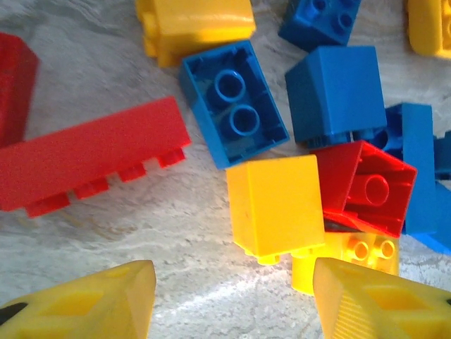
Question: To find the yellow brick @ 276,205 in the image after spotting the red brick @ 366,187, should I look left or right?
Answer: left

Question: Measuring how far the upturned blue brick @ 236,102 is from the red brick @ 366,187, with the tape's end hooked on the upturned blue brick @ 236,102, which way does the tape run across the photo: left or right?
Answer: right

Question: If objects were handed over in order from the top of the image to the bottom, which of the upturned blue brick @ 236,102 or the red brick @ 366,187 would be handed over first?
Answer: the upturned blue brick

